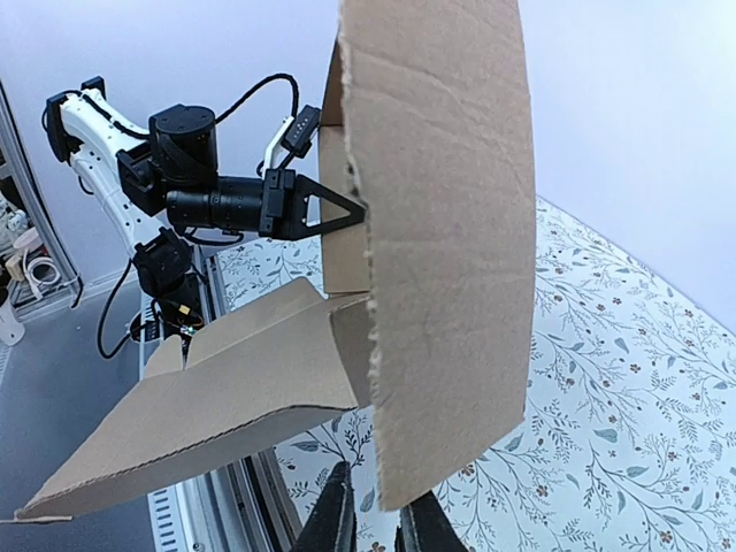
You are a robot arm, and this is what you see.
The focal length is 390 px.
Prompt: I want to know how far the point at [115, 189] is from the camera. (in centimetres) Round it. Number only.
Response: 48

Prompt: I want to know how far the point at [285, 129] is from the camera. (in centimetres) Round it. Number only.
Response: 37

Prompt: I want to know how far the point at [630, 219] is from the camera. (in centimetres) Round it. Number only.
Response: 63

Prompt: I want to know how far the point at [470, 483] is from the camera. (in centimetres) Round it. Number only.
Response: 37

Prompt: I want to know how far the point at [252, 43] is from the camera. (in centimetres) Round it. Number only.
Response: 61

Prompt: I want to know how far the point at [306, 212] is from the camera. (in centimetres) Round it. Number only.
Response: 38

